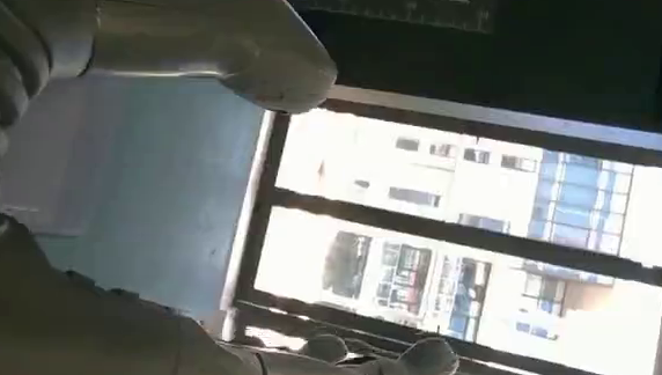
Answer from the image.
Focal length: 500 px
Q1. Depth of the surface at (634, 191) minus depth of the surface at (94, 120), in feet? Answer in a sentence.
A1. The gap is 6.3 ft.

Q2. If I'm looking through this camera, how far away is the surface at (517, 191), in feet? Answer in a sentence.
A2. It's about 8.1 ft away.

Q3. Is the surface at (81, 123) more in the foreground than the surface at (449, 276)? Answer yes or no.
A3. Yes.

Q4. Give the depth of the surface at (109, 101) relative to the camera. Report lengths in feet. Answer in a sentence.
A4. The surface at (109, 101) sits about 1.4 ft away.

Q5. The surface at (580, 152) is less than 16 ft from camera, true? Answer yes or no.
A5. Yes.

